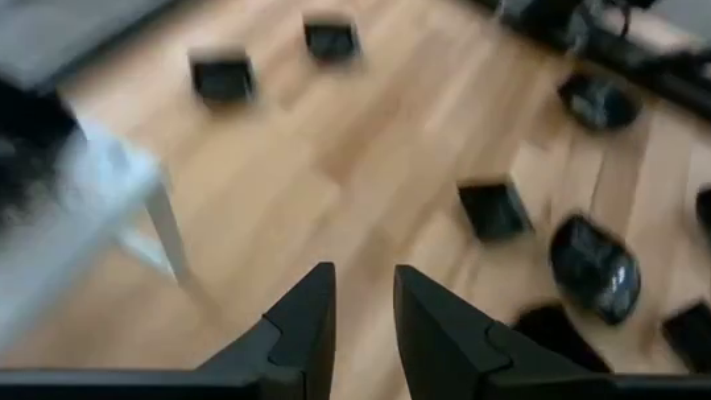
[INFO] point 590,181 distance from viewpoint: 48 cm
[INFO] measured depth of point 182,122: 41 cm
[INFO] straight-line distance point 145,246 to point 182,122: 13 cm
[INFO] point 145,246 camera range: 33 cm
[INFO] distance from camera to point 272,301: 33 cm
